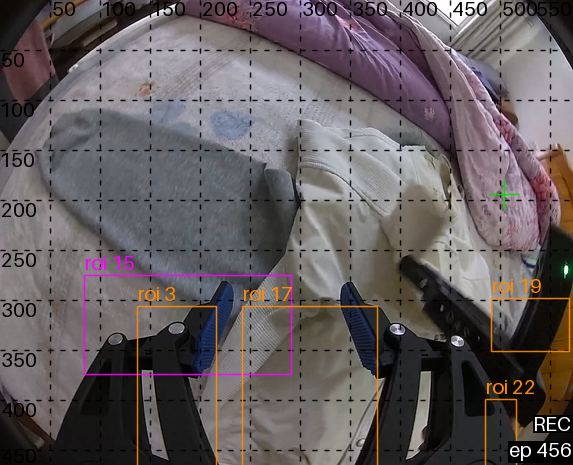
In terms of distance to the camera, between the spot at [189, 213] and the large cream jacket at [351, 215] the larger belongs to the large cream jacket at [351, 215].
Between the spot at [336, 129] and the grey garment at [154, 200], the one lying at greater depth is the spot at [336, 129].
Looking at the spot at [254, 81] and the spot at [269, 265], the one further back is the spot at [254, 81].
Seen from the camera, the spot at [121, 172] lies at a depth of 7.2 inches.
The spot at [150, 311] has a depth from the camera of 6.8 inches.
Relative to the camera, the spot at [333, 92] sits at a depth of 13.1 inches.
